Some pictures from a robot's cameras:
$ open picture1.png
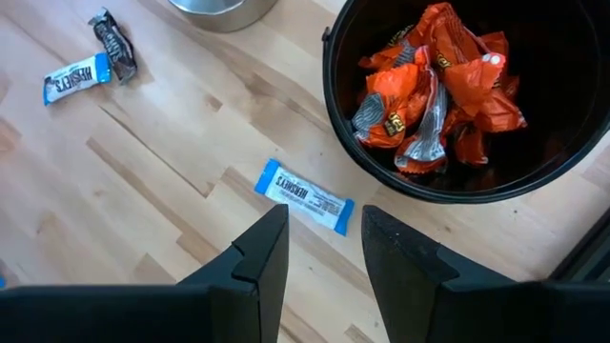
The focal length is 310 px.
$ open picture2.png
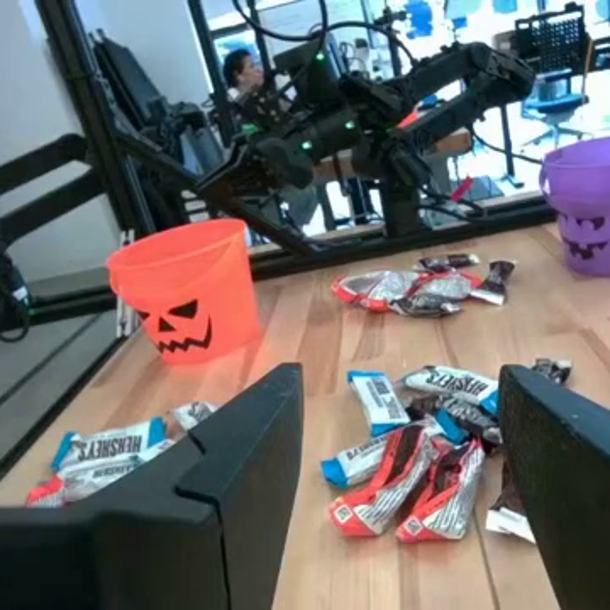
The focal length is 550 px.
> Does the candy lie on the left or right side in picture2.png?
right
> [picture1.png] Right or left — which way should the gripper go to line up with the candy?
left
